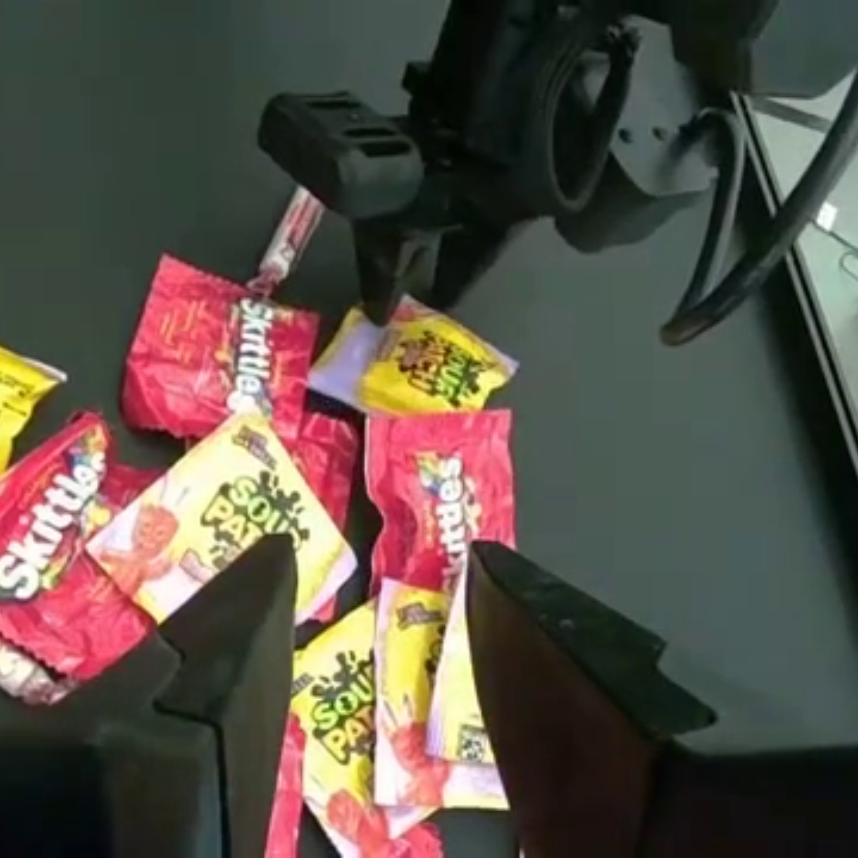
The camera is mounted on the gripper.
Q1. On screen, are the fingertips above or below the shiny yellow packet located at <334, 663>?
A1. above

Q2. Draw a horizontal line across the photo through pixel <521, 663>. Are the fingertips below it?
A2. no

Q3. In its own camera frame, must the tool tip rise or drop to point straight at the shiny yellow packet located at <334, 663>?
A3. down

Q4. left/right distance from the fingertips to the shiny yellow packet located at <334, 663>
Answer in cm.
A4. left: 0.5 cm

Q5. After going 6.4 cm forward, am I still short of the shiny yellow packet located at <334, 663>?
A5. yes

